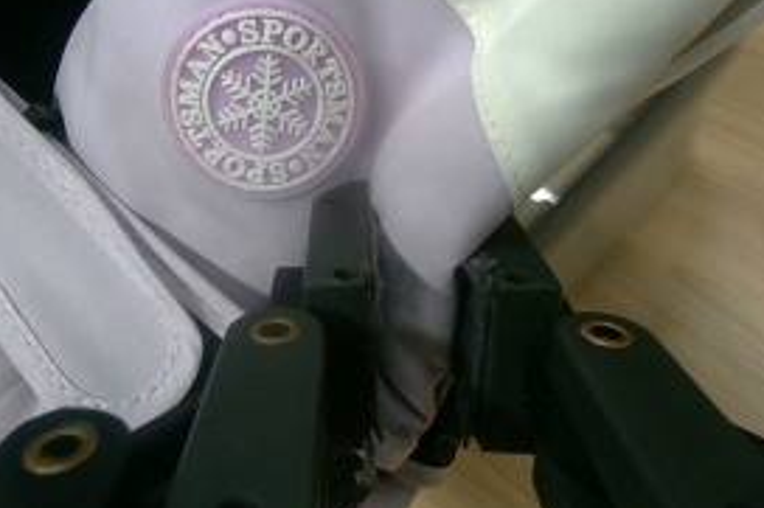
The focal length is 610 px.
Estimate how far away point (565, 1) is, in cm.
7.9
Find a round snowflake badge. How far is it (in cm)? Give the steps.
Pixel: (262, 102)
Edge pixels: (169, 99), (355, 99)
Size in pixels = 355 - 169 = 186 px
Actual size ~ 2.6 cm
Depth = focal length * actual size / size in pixels = 610 * 2.6 / 186 = 8.5 cm
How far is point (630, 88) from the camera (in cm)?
8.2
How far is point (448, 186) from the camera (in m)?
0.09
